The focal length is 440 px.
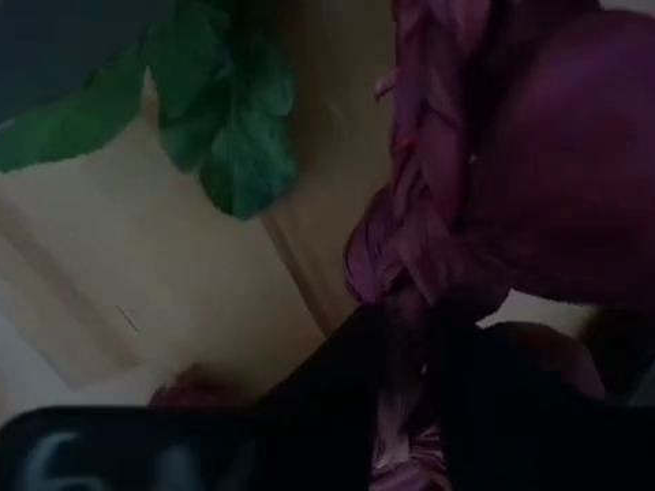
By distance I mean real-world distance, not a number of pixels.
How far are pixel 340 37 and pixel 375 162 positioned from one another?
0.124 ft

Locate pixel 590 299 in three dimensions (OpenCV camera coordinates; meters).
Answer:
(0.054, 0.011, 0.085)

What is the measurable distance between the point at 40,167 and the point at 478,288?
0.13 meters

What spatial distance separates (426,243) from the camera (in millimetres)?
94

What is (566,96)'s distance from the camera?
0.257 feet

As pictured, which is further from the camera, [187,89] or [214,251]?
[214,251]

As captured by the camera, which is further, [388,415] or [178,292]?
[178,292]

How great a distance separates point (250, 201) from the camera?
0.14 meters

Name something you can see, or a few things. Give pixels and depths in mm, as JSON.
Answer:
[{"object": "grapes", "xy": [610, 162], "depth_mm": 76}]

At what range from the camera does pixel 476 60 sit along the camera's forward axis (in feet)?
0.29

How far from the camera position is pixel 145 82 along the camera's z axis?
0.13 m

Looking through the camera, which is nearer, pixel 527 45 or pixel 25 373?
pixel 527 45

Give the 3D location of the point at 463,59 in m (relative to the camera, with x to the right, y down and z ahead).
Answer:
(0.028, -0.038, 0.087)

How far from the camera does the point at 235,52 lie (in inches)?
4.78

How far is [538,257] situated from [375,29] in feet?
0.27

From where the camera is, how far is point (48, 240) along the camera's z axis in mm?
148

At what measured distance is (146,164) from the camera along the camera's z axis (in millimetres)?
140

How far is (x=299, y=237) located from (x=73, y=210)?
0.231 feet
